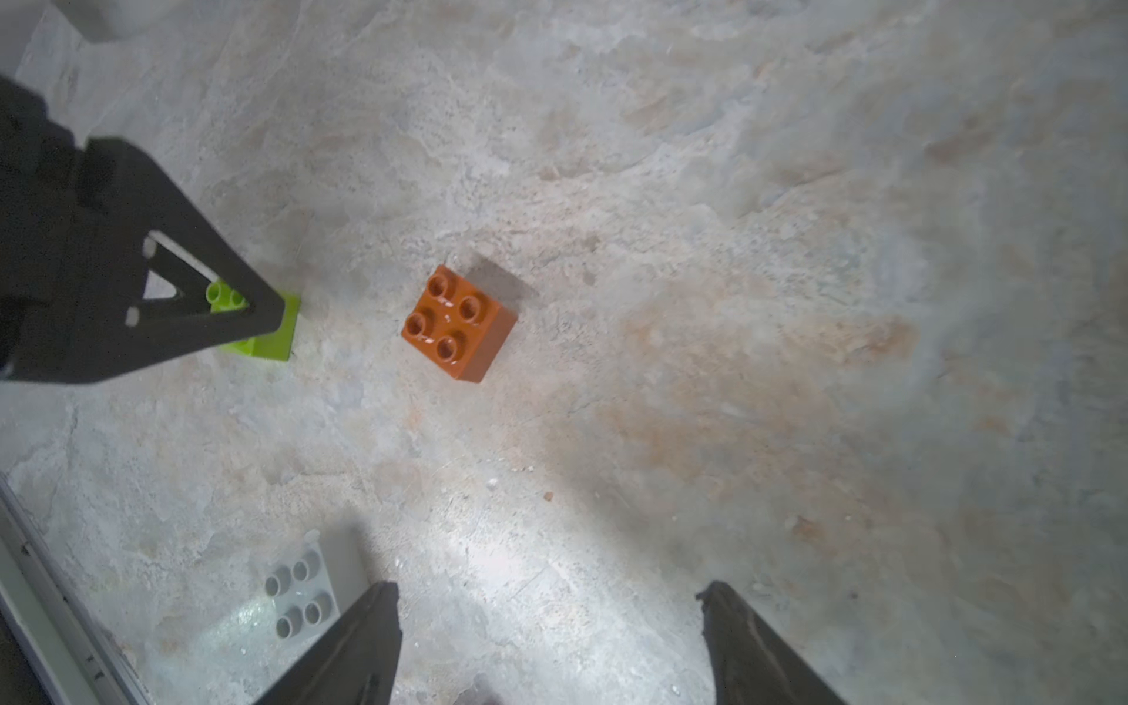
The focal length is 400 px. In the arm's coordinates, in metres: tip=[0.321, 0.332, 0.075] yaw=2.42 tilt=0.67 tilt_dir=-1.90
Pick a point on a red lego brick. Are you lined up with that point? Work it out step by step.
Red lego brick: at (456, 326)
Where the gripper would land if it went straight down: (592, 540)
Error right in the picture ≈ -0.048 m
Error up in the picture ≈ 0.075 m
Picture right, in the arm's axes = (cos(yaw), sin(yaw)) = (cos(2.42), sin(2.42)) = (-0.751, 0.661)
Picture up, in the arm's axes = (-sin(yaw), cos(yaw)) = (-0.661, -0.751)
Move = error right × picture right + error up × picture up = -0.048 × (-0.751, 0.661) + 0.075 × (-0.661, -0.751) = (-0.014, -0.088) m
Target = tip + move = (0.321, 0.332) + (-0.014, -0.088) = (0.307, 0.244) m
Distance to move = √((-0.014)² + (-0.088)²) = 0.089 m
Lined up (within 0.02 m)? 0.089 ≥ 0.02, so no
